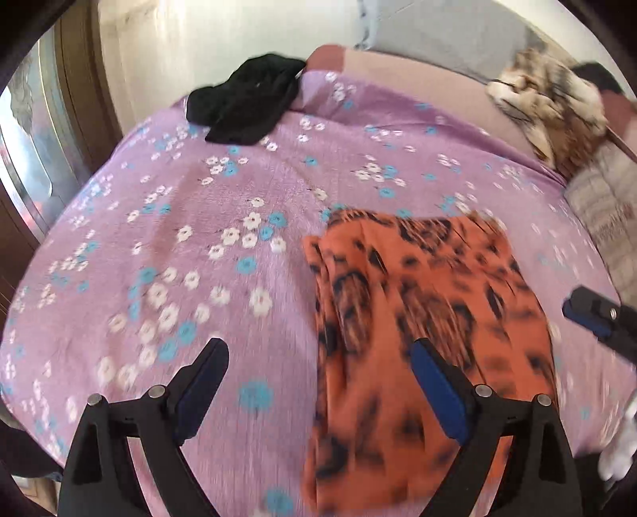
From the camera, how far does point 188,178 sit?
0.360 m

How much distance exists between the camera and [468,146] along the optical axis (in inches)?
18.07

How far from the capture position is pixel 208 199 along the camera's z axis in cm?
32.2

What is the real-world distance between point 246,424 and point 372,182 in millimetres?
358

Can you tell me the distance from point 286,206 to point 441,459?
12.45 inches

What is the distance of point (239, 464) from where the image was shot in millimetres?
136

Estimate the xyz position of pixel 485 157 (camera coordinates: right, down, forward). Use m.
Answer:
(0.411, -0.285, 0.446)

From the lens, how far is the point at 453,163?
16.90 inches

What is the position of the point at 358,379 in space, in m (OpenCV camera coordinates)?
(0.025, 0.065, 0.138)

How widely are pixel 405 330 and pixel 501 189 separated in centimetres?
46.6

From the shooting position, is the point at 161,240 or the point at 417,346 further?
the point at 161,240

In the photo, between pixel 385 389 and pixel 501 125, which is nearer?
pixel 385 389

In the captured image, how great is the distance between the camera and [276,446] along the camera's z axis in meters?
0.147

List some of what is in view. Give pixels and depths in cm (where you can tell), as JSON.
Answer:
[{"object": "striped pillow", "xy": [605, 207]}, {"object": "black garment", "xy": [247, 103], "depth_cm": 41.5}, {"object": "purple flowered bedsheet", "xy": [179, 239], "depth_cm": 27.3}, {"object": "patterned cloth", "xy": [550, 100]}]

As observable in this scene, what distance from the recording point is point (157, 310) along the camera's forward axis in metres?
0.211

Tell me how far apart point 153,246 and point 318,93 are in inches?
19.27

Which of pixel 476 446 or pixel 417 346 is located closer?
pixel 476 446

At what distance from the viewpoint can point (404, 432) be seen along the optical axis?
0.115 m
